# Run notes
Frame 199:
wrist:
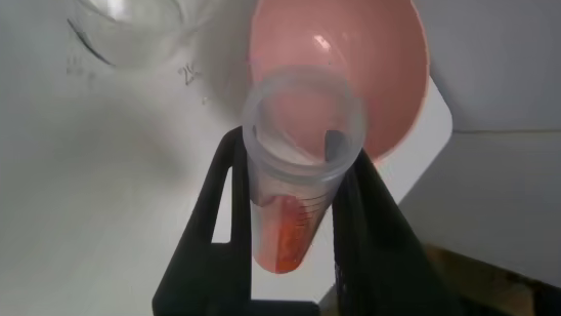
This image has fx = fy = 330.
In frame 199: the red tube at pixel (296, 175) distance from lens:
9.4 cm
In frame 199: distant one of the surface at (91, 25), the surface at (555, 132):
The surface at (555, 132)
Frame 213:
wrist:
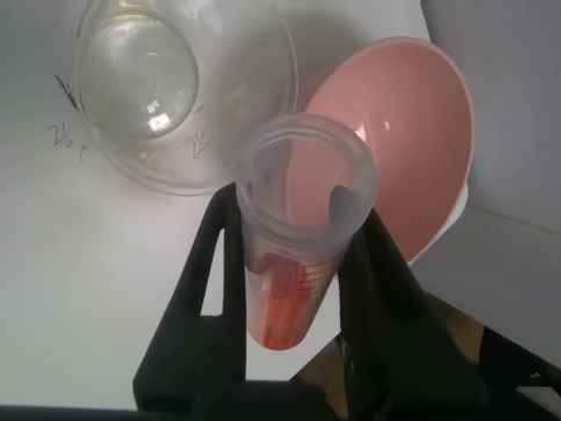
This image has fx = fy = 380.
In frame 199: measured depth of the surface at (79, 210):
22.6 cm
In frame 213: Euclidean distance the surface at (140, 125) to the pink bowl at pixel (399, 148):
18.7 cm
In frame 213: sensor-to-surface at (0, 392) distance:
22.8 cm
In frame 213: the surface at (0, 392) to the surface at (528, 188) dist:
44.1 cm
